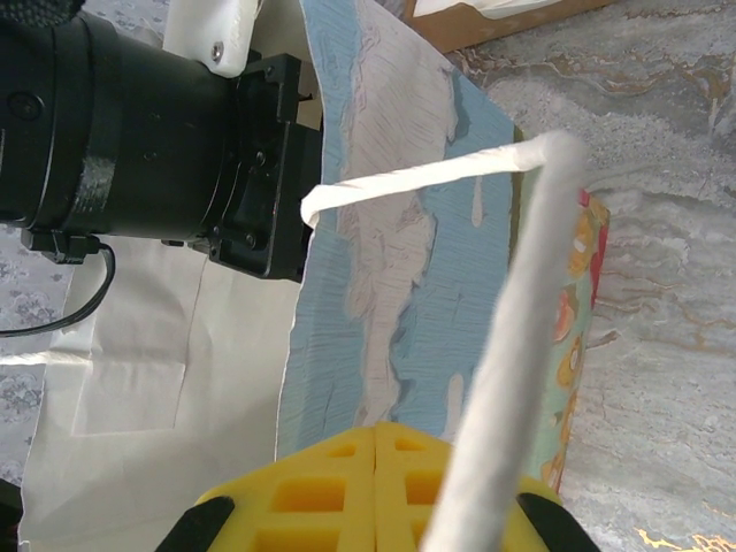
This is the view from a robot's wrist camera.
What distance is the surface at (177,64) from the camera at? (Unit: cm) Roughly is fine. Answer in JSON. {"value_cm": 12}
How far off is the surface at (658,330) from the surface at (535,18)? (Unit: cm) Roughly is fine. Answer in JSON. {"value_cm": 25}
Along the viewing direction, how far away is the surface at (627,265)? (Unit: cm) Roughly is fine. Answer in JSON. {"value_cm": 29}
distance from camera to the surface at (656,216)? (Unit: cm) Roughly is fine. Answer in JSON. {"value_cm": 28}
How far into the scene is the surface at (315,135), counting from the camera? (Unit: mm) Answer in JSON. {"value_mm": 124}
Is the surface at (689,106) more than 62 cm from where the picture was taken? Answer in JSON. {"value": false}
